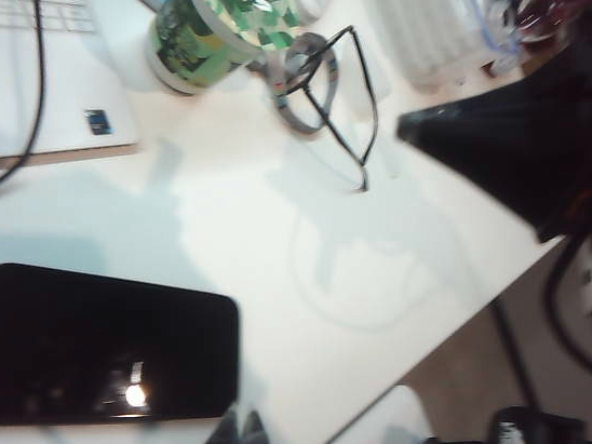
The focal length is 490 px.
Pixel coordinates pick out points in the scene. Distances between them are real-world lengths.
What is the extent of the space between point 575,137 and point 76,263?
26.6 cm

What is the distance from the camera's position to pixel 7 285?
0.831 feet

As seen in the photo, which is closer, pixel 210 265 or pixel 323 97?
pixel 210 265

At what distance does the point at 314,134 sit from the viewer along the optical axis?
49.9cm

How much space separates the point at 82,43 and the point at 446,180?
0.498 metres

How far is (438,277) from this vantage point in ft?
1.915

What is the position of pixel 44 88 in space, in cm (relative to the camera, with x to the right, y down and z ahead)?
(-15.5, -8.2, 30.4)

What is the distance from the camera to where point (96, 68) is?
0.337 metres

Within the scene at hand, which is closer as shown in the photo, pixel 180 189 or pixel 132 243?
pixel 132 243

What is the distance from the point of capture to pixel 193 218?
361 millimetres

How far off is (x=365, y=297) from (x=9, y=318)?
314 mm

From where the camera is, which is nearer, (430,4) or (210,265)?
(210,265)

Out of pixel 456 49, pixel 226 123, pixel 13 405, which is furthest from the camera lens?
pixel 456 49

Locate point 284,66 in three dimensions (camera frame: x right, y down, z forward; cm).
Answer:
(-1.1, -15.1, 47.9)

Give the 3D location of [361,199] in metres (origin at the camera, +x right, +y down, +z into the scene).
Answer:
(0.069, -0.024, 0.522)

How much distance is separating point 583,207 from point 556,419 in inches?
10.31

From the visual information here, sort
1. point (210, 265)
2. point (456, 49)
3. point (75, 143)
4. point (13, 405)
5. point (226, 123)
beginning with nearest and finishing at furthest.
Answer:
point (13, 405), point (75, 143), point (210, 265), point (226, 123), point (456, 49)

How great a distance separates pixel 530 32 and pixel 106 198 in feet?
2.323

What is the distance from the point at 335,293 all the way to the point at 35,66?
29.2cm

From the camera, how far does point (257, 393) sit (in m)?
0.354

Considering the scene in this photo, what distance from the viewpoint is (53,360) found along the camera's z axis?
0.842ft

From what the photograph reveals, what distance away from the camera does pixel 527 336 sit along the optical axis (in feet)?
7.002

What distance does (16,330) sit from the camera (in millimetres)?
249
